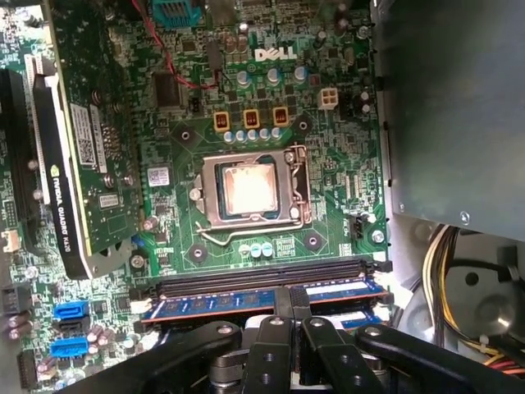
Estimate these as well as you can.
**The processor socket near (259, 189), length end to end?**
7.4 cm

**Looking at the processor socket near (259, 189), how wide is it?**
4.7 cm

**Length of the straight line joining the processor socket near (259, 189) and the motherboard near (217, 135)?**
4.3 cm

**From this vantage point, how far off is the motherboard near (217, 135)?**
20.5 cm

**What is the distance between the camera and the processor socket near (259, 189)?**
20.4 cm

